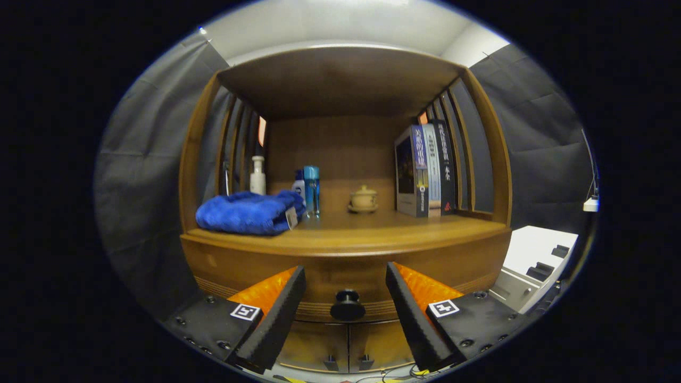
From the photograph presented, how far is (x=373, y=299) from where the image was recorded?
7.28 inches

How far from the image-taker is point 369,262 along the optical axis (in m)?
0.188

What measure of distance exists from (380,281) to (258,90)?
54.8 centimetres

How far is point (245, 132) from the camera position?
0.414 m

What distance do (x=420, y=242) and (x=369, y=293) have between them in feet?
0.323

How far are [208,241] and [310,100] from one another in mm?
502

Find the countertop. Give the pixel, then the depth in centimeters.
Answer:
(373, 233), 25.9 centimeters

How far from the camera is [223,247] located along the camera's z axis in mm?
190

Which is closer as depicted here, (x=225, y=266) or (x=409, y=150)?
(x=225, y=266)

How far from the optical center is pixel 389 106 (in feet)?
1.634

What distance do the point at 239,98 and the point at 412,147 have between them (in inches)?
19.48

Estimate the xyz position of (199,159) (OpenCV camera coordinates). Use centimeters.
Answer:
(-28.5, -8.7, 24.7)

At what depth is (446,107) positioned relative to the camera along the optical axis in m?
0.358

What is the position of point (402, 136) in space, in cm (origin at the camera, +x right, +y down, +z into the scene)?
(16.7, -20.2, 45.2)

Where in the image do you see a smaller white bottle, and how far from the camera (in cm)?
(299, 186), 49.1 cm

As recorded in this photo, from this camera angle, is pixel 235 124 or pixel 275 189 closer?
pixel 235 124

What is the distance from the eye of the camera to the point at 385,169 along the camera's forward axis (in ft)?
1.921

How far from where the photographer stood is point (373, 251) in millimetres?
193
